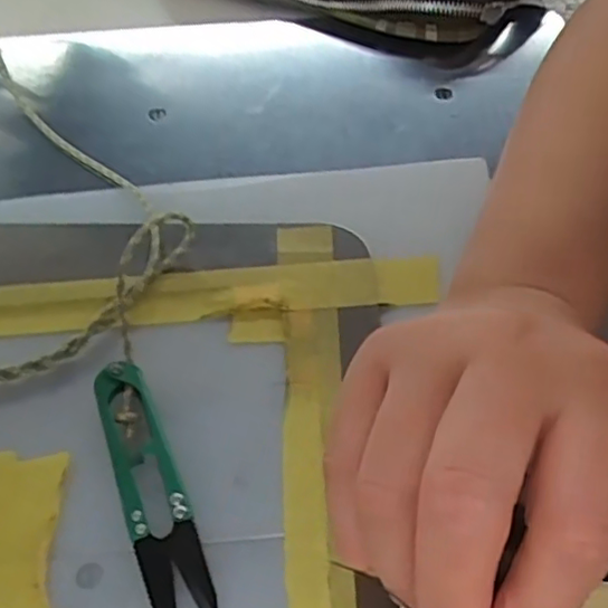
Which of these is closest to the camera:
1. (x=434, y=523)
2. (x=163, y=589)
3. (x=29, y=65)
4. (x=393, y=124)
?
(x=434, y=523)

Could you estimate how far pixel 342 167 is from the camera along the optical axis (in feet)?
1.137

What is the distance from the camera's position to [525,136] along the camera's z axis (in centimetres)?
27.3

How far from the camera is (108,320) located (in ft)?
0.977

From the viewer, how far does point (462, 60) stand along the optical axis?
0.393 meters

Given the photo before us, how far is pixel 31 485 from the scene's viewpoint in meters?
0.265

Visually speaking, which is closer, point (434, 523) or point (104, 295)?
point (434, 523)

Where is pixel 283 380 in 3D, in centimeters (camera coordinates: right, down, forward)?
(-0.8, 3.1, 27.7)

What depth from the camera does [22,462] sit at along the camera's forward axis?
27.0 cm

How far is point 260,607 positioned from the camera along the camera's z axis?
0.233 m

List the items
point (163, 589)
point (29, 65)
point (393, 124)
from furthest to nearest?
point (29, 65) → point (393, 124) → point (163, 589)

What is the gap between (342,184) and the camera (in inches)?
13.28

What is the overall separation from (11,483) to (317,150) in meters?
0.204

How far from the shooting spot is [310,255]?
0.311m

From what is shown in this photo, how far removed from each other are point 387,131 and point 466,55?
78mm

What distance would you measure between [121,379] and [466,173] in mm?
184

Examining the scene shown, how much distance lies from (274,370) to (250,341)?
1.8 cm

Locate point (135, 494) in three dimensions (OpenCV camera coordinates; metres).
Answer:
(-0.060, 0.069, 0.253)

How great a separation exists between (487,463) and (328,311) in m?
0.171

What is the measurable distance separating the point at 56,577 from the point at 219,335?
0.357 feet

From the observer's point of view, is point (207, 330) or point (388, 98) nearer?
point (207, 330)

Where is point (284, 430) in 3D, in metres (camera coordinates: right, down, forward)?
(-0.007, 0.049, 0.267)

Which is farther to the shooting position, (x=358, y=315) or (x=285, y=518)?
(x=358, y=315)
